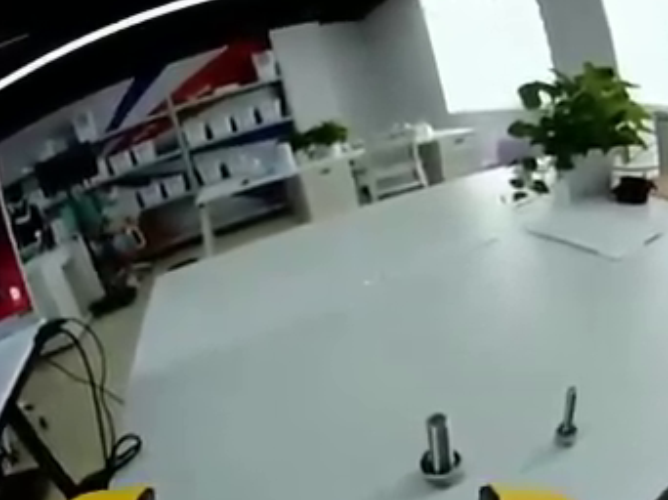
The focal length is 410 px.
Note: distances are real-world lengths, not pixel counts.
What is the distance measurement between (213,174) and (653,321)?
532.7 centimetres

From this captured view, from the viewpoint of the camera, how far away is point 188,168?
16.943 ft

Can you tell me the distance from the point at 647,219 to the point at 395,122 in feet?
15.99

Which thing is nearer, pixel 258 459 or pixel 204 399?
pixel 258 459

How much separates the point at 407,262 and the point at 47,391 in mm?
2902

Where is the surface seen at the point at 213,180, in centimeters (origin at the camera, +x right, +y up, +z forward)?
(-156.2, 94.2, 524.6)

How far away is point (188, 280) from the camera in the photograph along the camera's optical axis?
1104mm

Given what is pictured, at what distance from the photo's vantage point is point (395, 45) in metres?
4.74

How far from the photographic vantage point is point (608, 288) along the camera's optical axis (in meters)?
0.53

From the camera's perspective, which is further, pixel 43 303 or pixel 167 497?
pixel 43 303

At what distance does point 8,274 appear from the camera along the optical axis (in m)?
0.43

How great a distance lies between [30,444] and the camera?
0.51m

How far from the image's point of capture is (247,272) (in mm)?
1025

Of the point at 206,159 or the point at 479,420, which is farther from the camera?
the point at 206,159

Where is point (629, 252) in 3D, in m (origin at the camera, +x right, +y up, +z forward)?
(0.540, 0.016, 0.614)

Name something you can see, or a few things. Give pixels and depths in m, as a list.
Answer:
- white table (305, 323): 0.675 m

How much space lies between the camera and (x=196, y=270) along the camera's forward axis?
45.90 inches

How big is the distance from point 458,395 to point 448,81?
4.25 meters
